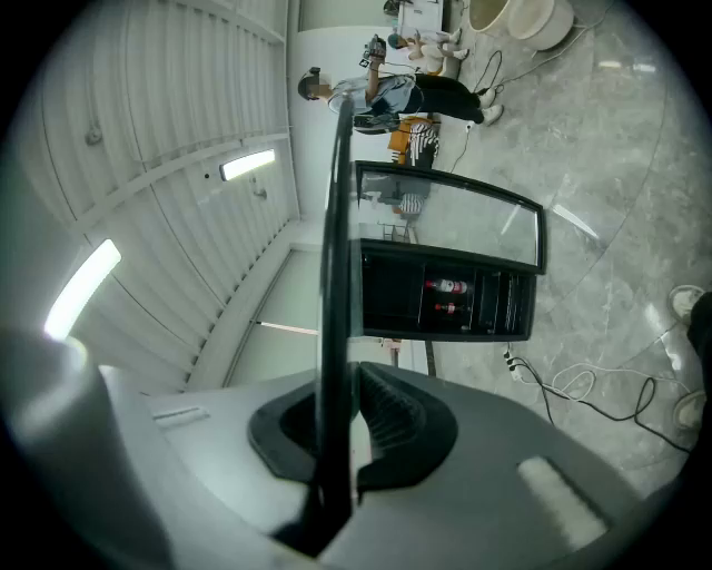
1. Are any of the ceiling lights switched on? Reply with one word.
Yes
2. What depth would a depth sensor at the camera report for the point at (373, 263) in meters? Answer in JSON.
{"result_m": 0.77}
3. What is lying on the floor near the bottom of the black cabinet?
Black and white cables
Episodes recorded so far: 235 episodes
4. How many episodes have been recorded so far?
So far, 235 episodes have been recorded.
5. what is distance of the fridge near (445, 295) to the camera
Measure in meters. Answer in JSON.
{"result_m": 0.82}
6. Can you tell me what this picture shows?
A sideways fisheye view of a bright room with a grey marble-look floor, where a black glass-doored cabinet stands open with bottles inside and people are in the background.
